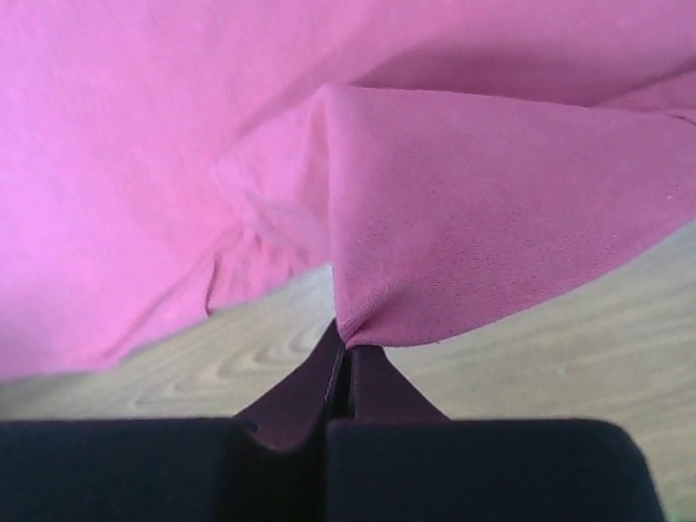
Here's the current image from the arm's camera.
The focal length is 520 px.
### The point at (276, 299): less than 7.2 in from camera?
No

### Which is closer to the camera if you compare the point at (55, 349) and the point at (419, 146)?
point at (419, 146)

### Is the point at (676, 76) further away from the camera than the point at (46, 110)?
No

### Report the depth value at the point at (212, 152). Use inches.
10.6

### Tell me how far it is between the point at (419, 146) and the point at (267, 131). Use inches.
3.0

